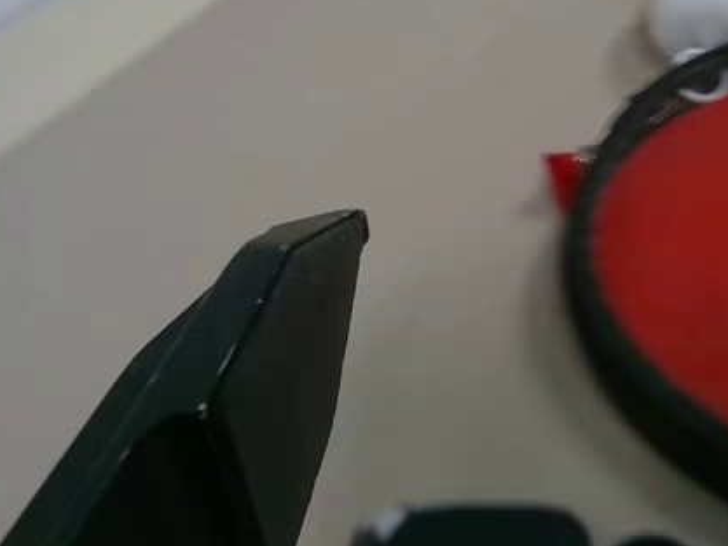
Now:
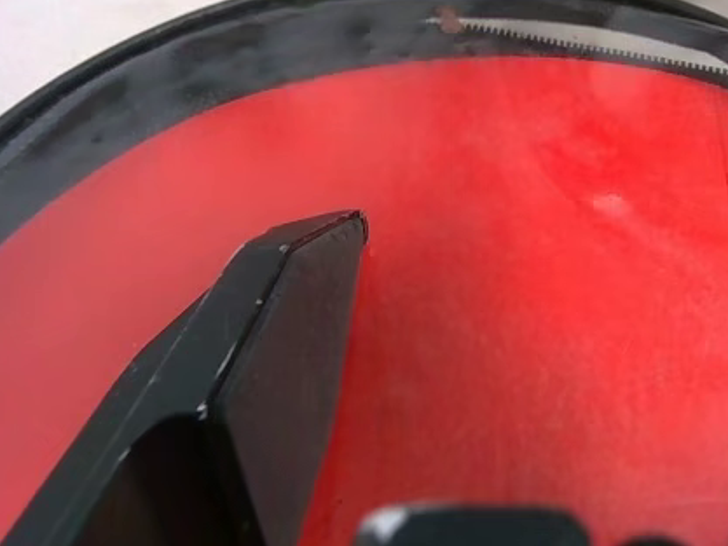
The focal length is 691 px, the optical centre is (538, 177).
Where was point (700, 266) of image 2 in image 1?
out of view
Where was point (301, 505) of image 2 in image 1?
on the gripper
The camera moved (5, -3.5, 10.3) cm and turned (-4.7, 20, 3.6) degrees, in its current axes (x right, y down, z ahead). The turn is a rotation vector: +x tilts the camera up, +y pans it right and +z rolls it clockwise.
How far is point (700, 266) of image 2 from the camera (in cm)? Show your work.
Same point in image 1: out of view, so can't triangulate
Estimated depth ≈ 10.2 cm
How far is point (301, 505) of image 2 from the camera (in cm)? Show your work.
Same point in image 1: it moves with the camera, so can't triangulate
Estimated depth ≈ 7.3 cm
